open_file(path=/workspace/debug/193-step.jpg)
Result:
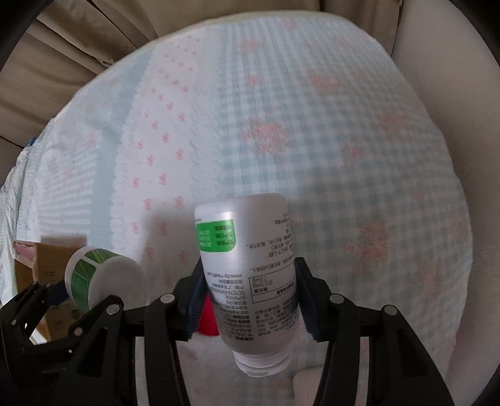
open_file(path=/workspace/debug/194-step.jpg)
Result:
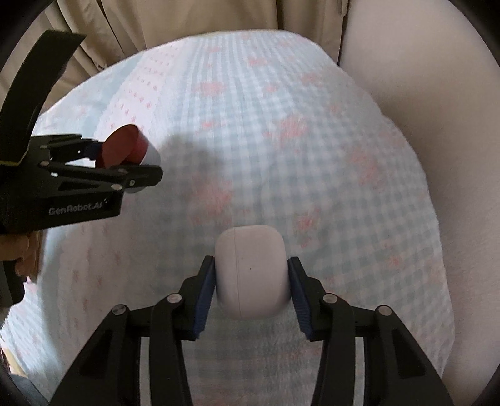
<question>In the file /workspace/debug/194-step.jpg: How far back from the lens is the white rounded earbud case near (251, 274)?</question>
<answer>I'd say 10.0 centimetres.</answer>
